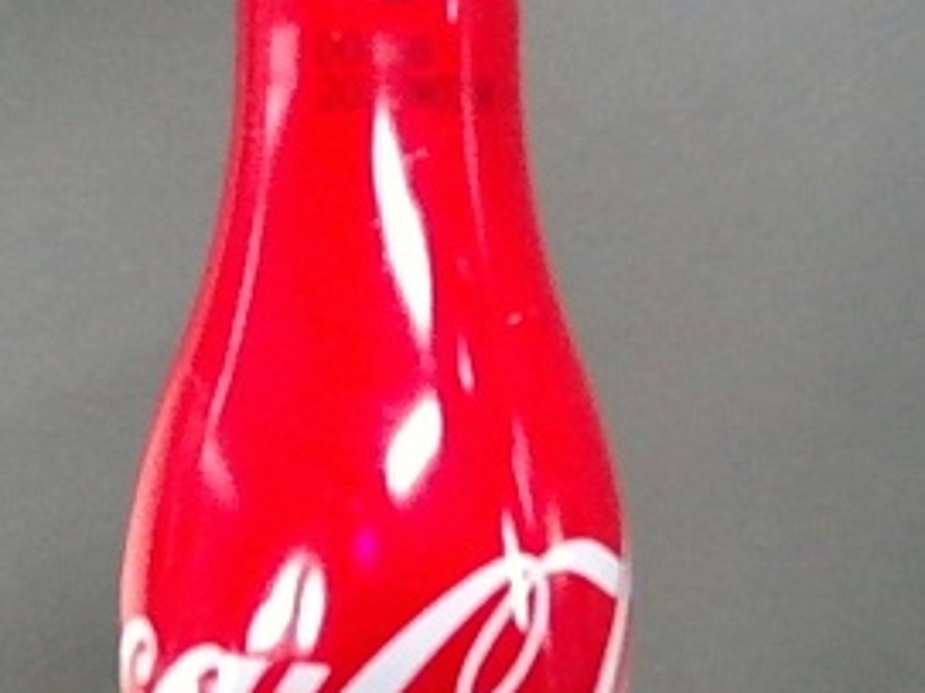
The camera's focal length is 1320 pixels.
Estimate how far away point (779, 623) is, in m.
0.368
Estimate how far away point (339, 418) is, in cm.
11.2
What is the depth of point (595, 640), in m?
0.120
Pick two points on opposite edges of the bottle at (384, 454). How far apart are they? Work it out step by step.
Real size ~ 4.3 cm
Edge pixels: (148, 454), (605, 454)
Size in pixels = 605 - 148 = 457 px
